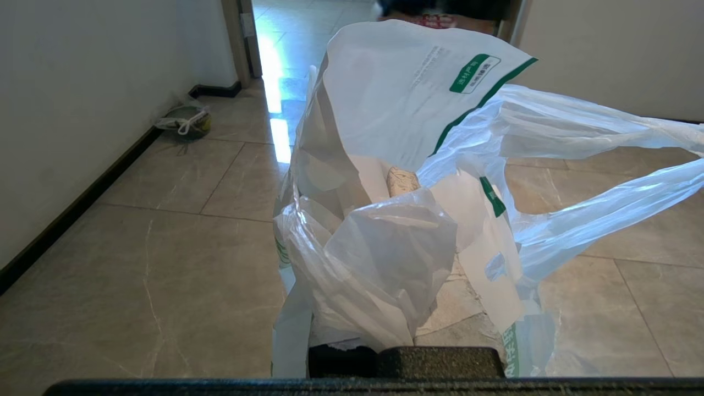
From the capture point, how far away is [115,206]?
113.8 centimetres

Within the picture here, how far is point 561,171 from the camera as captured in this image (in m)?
1.305

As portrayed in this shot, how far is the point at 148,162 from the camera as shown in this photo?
4.313 feet

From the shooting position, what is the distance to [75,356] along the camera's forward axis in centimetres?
78.4

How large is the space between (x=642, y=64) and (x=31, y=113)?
2.072 m

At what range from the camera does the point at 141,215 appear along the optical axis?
3.654 ft

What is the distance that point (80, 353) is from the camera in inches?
31.11

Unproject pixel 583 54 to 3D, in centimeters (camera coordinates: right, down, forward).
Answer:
(91.8, -57.1, 139.2)

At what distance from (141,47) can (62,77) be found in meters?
0.363

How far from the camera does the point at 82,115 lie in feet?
3.575

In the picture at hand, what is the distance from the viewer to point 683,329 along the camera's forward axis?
0.850 m

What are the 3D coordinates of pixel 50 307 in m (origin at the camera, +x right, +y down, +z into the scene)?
(-0.748, 0.270, 0.872)

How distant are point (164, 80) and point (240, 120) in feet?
1.086

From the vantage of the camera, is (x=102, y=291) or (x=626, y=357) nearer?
(x=626, y=357)

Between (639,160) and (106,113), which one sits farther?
(639,160)

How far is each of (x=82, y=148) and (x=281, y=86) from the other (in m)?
0.942

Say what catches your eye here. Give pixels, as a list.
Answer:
- trash bag [407, 165]

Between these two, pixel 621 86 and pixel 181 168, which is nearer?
pixel 181 168
